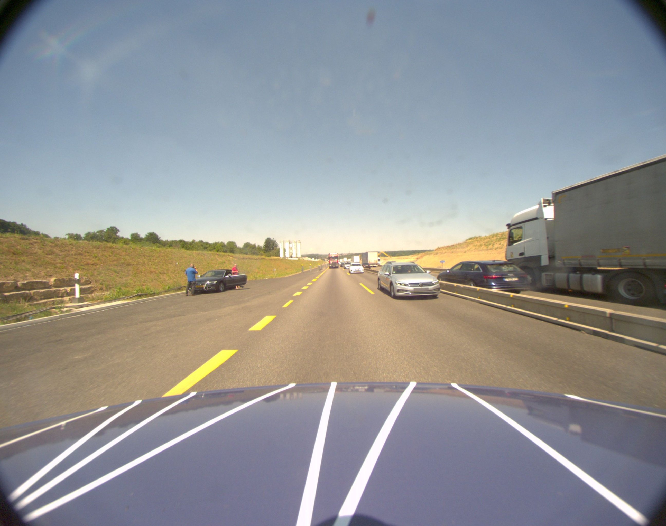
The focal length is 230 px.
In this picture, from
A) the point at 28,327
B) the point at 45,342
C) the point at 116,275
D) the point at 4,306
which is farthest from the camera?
the point at 116,275

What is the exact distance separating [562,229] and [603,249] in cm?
156

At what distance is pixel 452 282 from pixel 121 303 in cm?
1566

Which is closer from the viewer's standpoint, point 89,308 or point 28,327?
point 28,327

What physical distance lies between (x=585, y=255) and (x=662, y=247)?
6.02 ft

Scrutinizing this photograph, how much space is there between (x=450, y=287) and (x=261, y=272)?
27.2 metres

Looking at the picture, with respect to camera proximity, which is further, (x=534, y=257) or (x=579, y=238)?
(x=534, y=257)

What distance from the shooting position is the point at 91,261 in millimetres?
13197

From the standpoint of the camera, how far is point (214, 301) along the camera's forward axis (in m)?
11.2

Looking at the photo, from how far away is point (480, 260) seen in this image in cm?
5862

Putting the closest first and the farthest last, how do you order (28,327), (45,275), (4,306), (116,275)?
(28,327) → (4,306) → (45,275) → (116,275)

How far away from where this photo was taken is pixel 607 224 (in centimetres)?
721

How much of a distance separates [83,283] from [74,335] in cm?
766

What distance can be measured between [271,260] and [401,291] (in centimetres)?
4120

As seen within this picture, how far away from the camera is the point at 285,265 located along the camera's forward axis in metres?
53.4

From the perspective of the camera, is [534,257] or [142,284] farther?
[142,284]

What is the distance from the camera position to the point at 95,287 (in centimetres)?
1178

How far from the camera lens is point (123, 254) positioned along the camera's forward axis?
15.8 m

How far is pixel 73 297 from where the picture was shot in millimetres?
10809

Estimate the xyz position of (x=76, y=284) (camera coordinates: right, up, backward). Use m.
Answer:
(-12.34, -0.90, -11.20)

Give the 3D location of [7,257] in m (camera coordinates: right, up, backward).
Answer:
(-14.11, 0.35, -10.11)

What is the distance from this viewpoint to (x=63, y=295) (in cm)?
1043

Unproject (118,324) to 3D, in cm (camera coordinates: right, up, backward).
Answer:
(-681, -185, -739)
